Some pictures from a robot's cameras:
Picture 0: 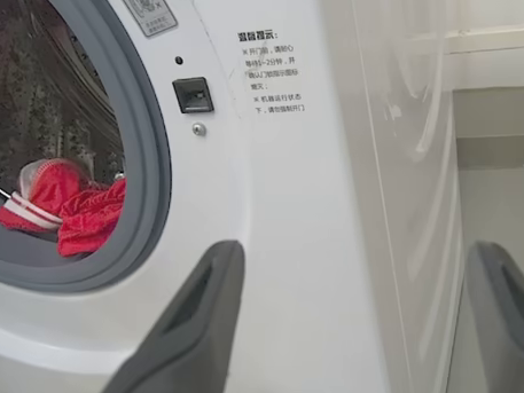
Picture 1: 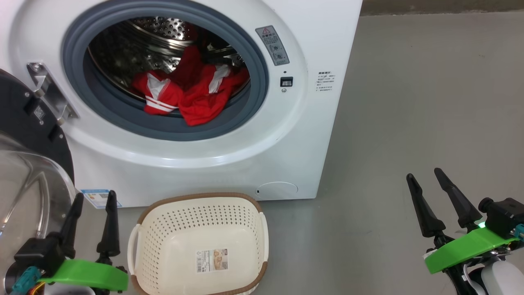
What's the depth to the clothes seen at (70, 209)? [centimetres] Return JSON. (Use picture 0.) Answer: {"result_cm": 53.0}
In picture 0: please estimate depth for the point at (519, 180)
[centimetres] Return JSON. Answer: {"result_cm": 96.2}
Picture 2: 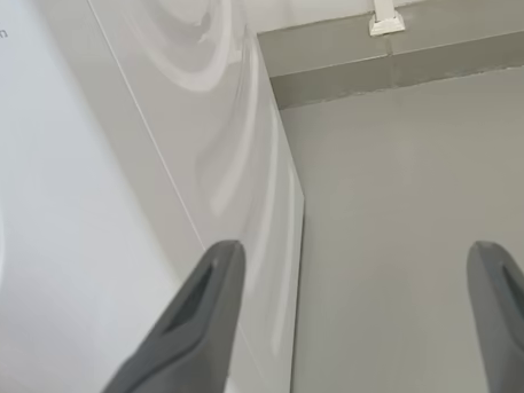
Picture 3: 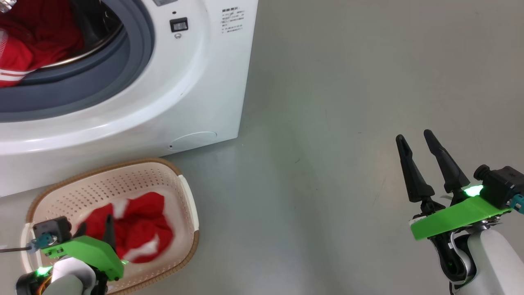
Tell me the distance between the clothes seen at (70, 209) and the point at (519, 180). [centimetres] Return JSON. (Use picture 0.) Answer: {"result_cm": 76.2}
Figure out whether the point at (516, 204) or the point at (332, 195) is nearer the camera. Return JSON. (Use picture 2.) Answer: {"result": "point at (516, 204)"}
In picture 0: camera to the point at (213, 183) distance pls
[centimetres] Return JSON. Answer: {"result_cm": 37.0}
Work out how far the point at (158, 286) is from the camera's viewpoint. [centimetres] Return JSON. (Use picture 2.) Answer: {"result_cm": 37.1}
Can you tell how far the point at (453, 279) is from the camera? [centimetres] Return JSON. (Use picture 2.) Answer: {"result_cm": 64.8}
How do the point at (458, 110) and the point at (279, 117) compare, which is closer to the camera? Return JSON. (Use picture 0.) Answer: {"result": "point at (279, 117)"}
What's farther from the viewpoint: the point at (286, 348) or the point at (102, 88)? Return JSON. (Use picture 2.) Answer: {"result": "point at (286, 348)"}
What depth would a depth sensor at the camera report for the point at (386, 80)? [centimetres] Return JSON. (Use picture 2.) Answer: {"result_cm": 100.1}
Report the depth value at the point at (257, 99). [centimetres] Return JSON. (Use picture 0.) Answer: {"result_cm": 30.1}
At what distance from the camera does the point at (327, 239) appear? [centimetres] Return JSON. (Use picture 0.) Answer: {"result_cm": 33.5}
